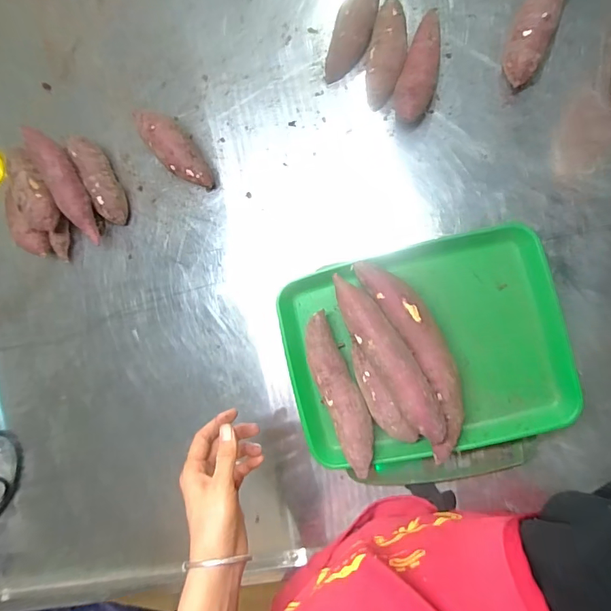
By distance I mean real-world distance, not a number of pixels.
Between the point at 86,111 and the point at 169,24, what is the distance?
0.601 ft

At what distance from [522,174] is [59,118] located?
0.684 metres

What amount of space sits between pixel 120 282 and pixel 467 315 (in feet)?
1.608

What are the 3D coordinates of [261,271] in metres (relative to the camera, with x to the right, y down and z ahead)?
(-0.062, -0.051, 0.627)

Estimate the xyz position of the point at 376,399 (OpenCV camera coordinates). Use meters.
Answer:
(0.075, 0.095, 0.454)

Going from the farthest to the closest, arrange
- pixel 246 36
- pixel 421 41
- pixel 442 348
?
pixel 246 36 > pixel 421 41 > pixel 442 348

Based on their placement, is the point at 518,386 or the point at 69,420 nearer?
the point at 518,386

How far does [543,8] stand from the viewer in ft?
1.623

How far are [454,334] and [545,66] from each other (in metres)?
0.377

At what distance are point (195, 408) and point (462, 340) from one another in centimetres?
38.3

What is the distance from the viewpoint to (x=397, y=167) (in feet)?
1.915

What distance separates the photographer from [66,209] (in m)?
0.582

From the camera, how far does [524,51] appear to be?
50.2 centimetres

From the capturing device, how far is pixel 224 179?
24.39 inches

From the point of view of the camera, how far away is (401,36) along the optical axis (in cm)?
53.5

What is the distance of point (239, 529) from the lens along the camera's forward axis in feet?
1.445

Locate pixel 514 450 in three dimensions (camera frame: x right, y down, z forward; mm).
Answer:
(251, 171, 524)

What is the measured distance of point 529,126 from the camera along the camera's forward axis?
542mm

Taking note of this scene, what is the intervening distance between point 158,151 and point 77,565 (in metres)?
0.610

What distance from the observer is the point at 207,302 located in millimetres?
637

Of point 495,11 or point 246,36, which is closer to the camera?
point 495,11

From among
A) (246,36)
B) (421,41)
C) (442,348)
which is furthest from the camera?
(246,36)
